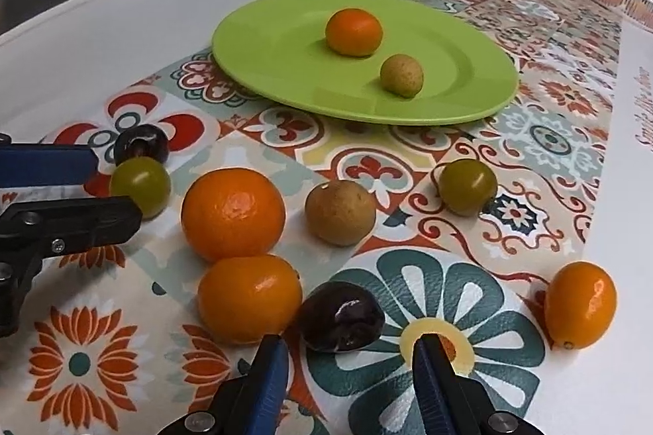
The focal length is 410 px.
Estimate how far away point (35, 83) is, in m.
0.239
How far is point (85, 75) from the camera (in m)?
0.248
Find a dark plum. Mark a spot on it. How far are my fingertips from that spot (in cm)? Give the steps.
Where the fingertips would meet: at (353, 347), depth ≈ 12.9 cm
Dark plum: at (342, 307), depth ≈ 12.8 cm
Ahead = object depth − fingertip depth = 12.8 − 12.9 = -0.1 cm
Right of the fingertips ≈ -0.4 cm
Down from the fingertips ≈ -1.3 cm
Distance = √(ahead² + right² + down²) = √((-0.1)² + (-0.4)² + (-1.3)²) = 1.4 cm
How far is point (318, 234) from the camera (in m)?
0.166
